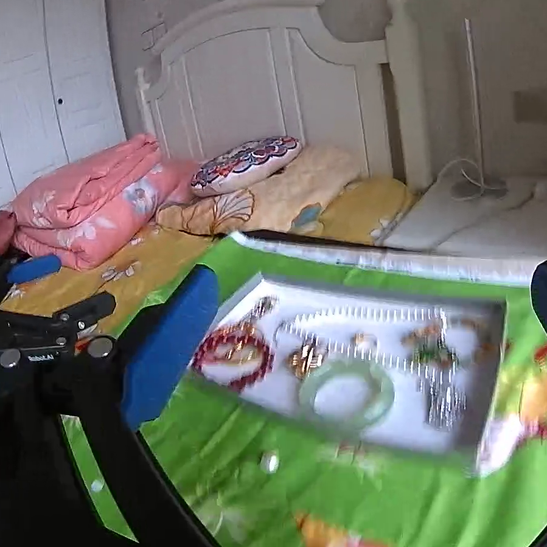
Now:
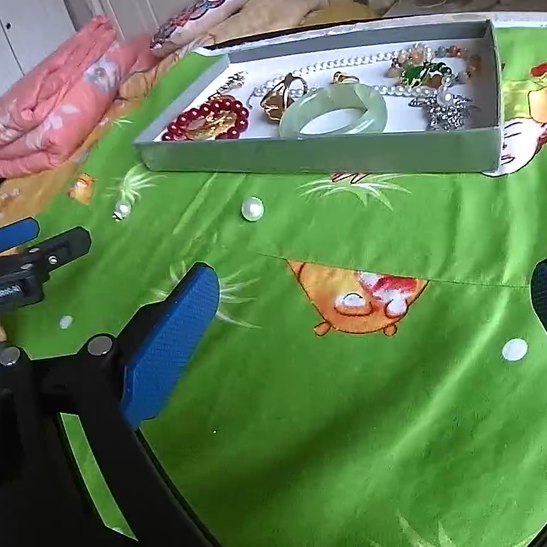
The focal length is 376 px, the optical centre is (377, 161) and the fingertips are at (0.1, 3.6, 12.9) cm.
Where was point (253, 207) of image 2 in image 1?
[269, 461]
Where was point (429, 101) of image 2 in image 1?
[433, 390]
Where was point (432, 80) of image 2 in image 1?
[440, 362]
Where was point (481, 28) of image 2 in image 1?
[497, 306]
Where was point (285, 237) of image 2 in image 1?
[293, 492]
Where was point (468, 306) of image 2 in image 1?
out of view
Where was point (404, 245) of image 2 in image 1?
[384, 520]
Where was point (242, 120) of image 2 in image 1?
[267, 363]
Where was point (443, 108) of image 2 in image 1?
[442, 403]
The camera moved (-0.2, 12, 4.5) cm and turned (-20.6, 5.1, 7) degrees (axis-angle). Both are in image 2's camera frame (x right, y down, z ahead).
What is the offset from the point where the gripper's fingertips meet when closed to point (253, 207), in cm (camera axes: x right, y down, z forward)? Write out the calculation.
Match in image 1: (269, 461)
Lens distortion: too large to triangulate
Depth ≈ 21.6 cm
Right of the camera ≈ -7.5 cm
Down from the camera ≈ 2.8 cm
From the fingertips = (right, down, depth) - fingertips = (-7.5, 2.8, 21.6) - (0.1, 3.6, 12.9) = (-7.6, -0.8, 8.7) cm
Would closing now pinch that exact spot? no
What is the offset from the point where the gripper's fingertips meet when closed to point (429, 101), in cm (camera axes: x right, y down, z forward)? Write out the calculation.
Match in image 1: (433, 390)
Lens distortion: too large to triangulate
Depth ≈ 26.7 cm
Right of the camera = (x - centre x) × depth / focal length = (429 - 377) × 26.7 / 376 = 3.7 cm
Down from the camera = (y - centre y) × depth / focal length = (101 - 161) × 26.7 / 376 = -4.3 cm
From the fingertips = (right, down, depth) - fingertips = (3.7, -4.3, 26.7) - (0.1, 3.6, 12.9) = (3.6, -7.9, 13.8) cm
Would closing now pinch that exact spot? no
